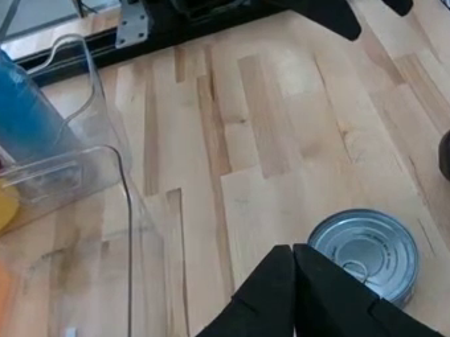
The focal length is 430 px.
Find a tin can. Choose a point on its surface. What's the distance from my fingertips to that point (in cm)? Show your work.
Where the fingertips would meet: pixel (293, 259), depth: about 11.0 cm
Tin can: pixel (360, 235), depth: about 33.7 cm
Ahead = object depth - fingertip depth = 33.7 - 11.0 = 22.7 cm
Right of the fingertips: about 7.4 cm
Down from the fingertips: about 2.1 cm
Distance = sqrt(ahead^2 + right^2 + down^2) = sqrt(22.7^2 + 7.4^2 + 2.1^2) = 24.0 cm
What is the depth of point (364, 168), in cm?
41.2
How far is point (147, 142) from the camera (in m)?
0.512
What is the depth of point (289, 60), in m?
0.547
